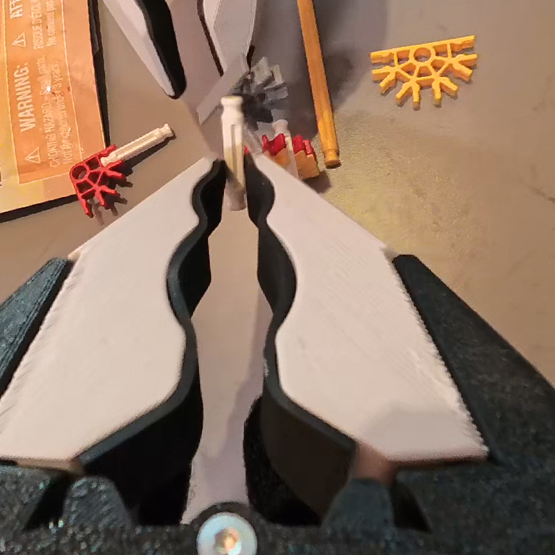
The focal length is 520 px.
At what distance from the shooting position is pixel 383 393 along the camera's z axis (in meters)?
0.07

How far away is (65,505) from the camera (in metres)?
0.06

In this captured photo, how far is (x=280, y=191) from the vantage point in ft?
0.37

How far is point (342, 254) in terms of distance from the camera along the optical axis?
0.10m

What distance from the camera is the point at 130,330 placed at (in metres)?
0.08

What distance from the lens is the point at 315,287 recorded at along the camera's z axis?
0.296ft
